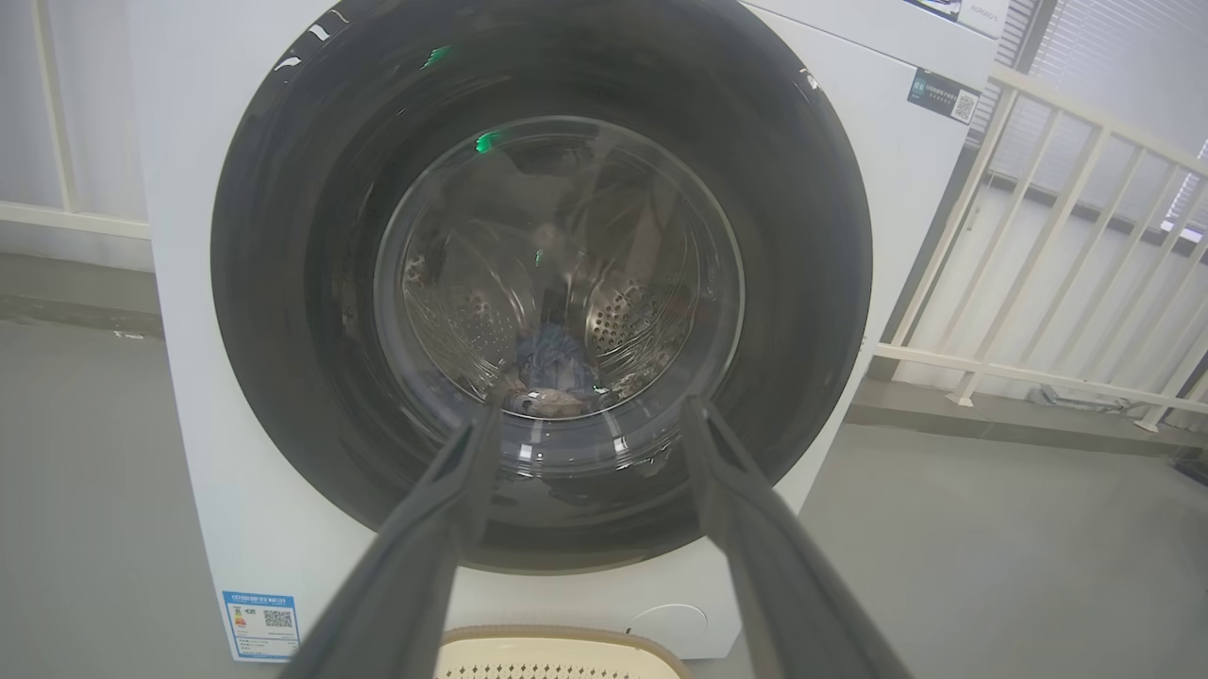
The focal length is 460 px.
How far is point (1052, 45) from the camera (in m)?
1.127
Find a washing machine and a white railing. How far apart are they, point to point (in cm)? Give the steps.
Washing machine: pixel (577, 204), depth ≈ 35.6 cm
White railing: pixel (1004, 355), depth ≈ 152.7 cm
Gap in the image plane ≈ 138.7 cm
Depth gap = 152.7 - 35.6 = 117.1 cm
Distance = sqrt(gap in the image plane^2 + depth gap^2) = sqrt(138.7^2 + 117.1^2) = 181.5 cm
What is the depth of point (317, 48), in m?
0.250
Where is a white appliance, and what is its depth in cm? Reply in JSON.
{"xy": [287, 543], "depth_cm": 41.8}
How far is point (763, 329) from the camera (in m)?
0.382
